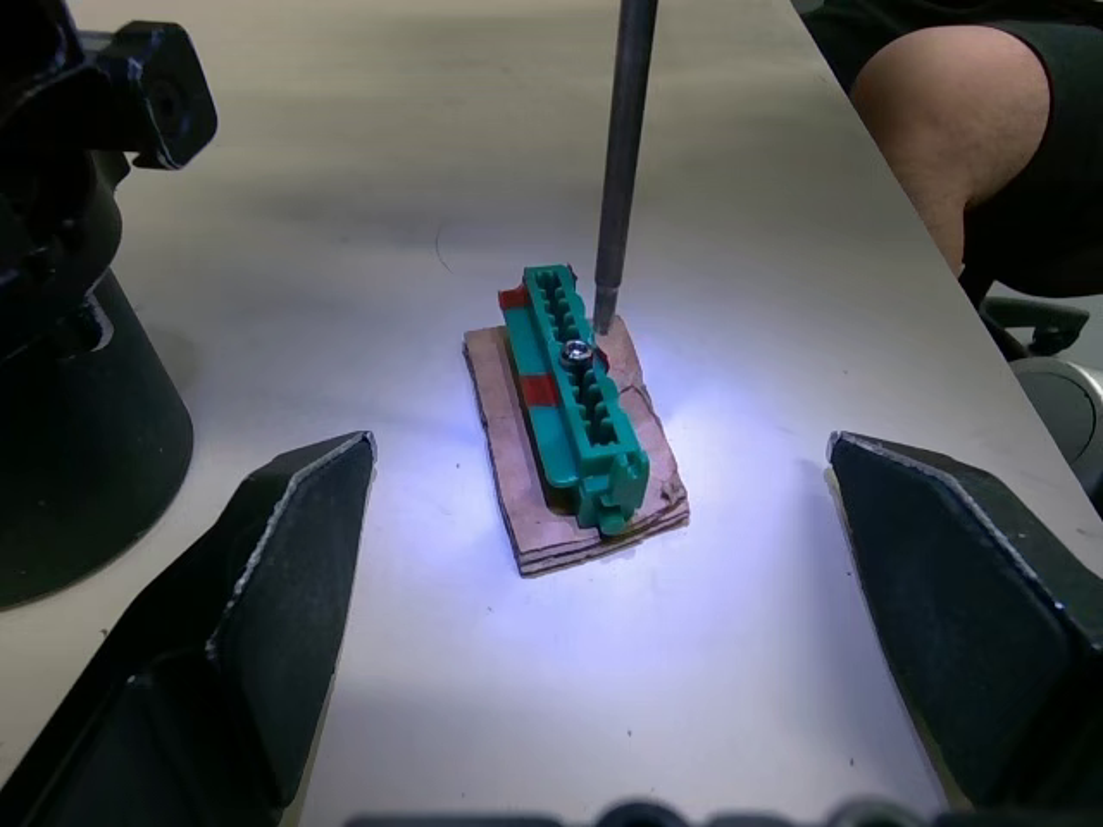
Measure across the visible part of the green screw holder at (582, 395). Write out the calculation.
Real size ≈ 1.4 cm
Opposite edges: (530, 417), (615, 383)
Apparent size = √((615 - 530)² + (417 - 383)²) = 92 px
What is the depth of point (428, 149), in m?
0.18
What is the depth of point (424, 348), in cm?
12.8
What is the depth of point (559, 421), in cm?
9.9
